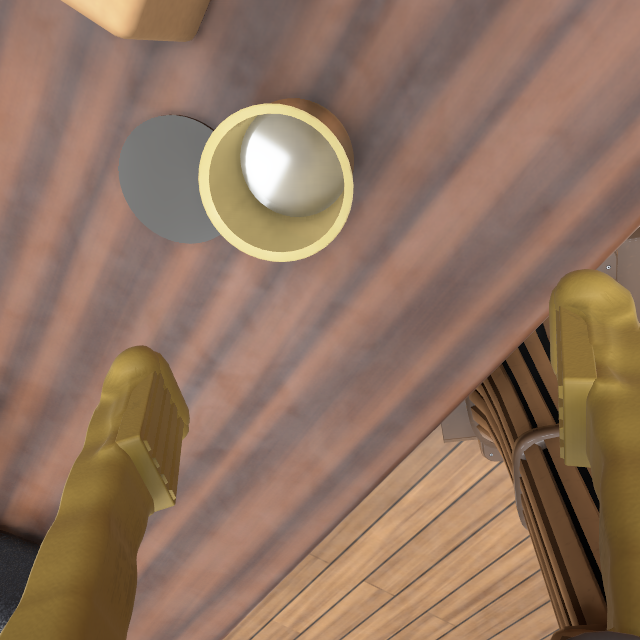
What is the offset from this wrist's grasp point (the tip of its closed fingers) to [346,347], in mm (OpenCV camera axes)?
(13, 13, 270)

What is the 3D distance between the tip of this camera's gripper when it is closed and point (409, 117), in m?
0.235

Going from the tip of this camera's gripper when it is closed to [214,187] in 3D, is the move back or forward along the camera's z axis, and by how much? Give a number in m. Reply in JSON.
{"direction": "forward", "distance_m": 0.150}

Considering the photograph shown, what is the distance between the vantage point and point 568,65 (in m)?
0.295

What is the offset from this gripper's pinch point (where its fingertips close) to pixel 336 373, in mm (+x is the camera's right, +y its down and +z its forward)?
(5, 36, 284)

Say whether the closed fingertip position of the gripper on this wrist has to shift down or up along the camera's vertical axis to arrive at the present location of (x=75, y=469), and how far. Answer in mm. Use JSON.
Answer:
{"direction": "down", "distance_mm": 22}

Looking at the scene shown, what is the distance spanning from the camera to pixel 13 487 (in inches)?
21.05

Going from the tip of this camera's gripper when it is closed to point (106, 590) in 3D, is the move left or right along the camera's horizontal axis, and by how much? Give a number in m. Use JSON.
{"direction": "left", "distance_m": 0.044}

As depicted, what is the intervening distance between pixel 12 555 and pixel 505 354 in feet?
1.822

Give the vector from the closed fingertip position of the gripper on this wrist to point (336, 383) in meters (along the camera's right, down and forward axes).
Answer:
(0.006, 0.045, 0.289)

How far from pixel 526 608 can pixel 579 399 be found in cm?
207.0

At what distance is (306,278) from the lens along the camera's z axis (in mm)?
380

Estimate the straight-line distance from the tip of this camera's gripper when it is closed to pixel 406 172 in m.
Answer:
0.233

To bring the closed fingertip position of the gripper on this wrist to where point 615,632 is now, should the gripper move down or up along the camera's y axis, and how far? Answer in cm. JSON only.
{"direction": "down", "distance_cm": 2.3}

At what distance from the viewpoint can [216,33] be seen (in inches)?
12.08

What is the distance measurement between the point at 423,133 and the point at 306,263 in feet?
0.402

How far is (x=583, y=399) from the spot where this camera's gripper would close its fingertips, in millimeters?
60

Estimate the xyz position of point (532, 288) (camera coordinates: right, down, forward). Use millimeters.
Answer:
(157, -23, 364)

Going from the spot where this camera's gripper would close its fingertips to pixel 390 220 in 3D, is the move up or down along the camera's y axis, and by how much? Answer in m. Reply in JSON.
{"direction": "up", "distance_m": 0.080}

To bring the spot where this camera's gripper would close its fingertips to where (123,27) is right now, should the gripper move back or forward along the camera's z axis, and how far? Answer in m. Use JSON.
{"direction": "forward", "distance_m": 0.088}
